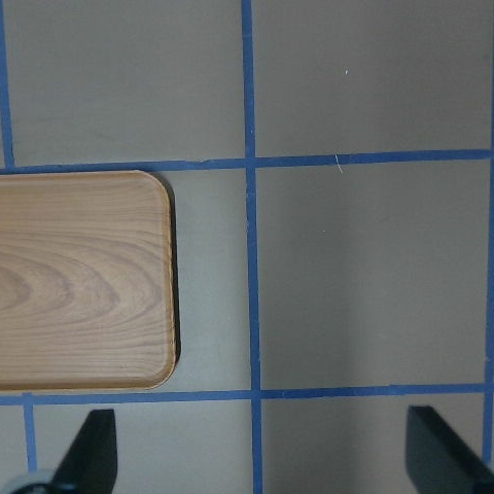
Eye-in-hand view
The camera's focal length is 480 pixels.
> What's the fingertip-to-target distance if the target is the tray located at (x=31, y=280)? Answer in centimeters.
Approximately 39.5 cm.
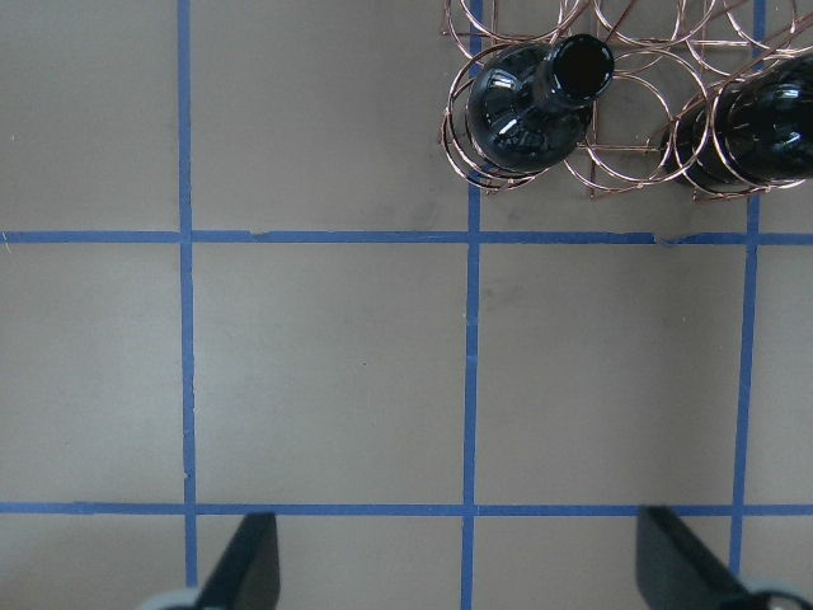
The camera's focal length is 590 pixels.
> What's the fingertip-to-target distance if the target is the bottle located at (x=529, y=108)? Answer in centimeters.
Approximately 22.1 cm.
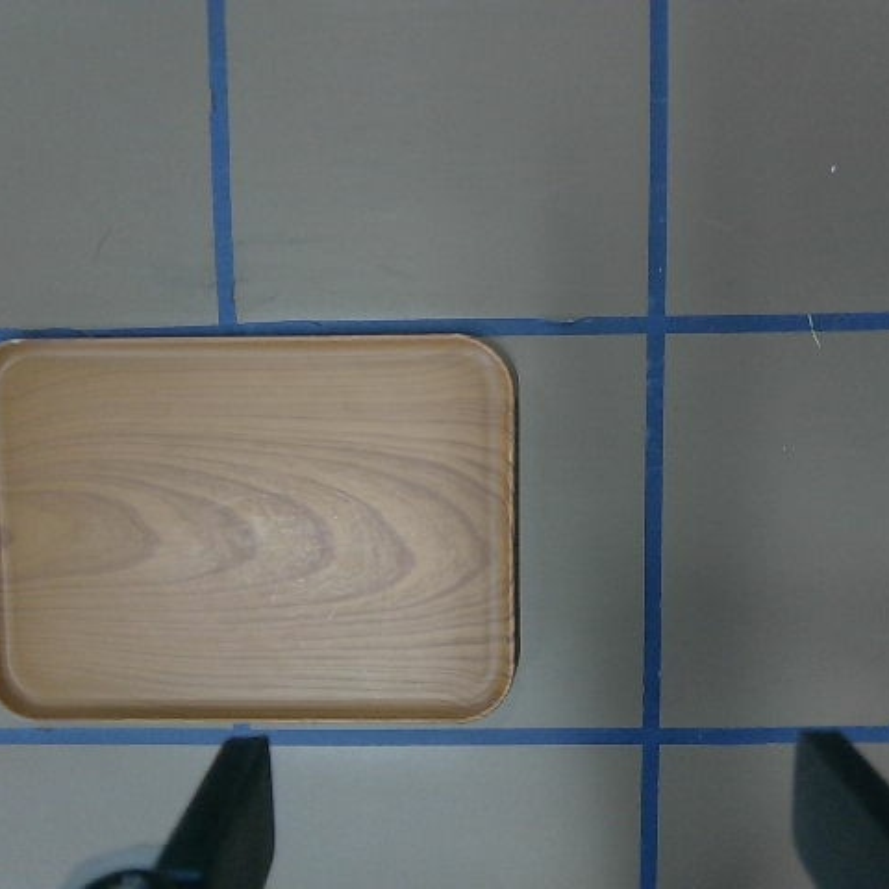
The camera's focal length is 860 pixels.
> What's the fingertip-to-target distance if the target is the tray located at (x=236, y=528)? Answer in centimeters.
Approximately 37.1 cm.
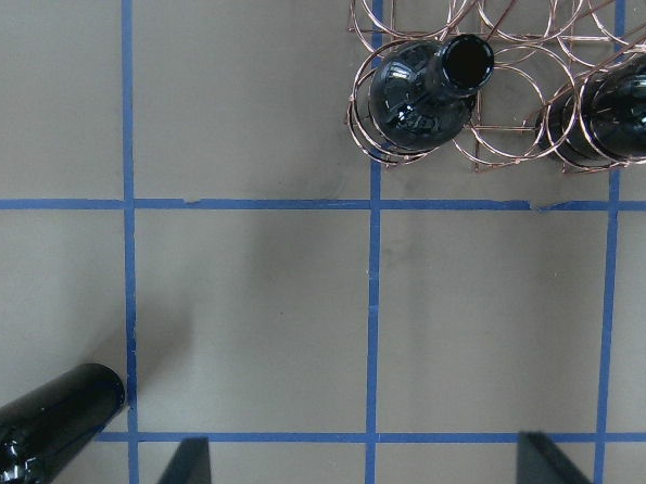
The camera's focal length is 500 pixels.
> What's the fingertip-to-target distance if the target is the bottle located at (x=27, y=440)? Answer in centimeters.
Approximately 31.5 cm.
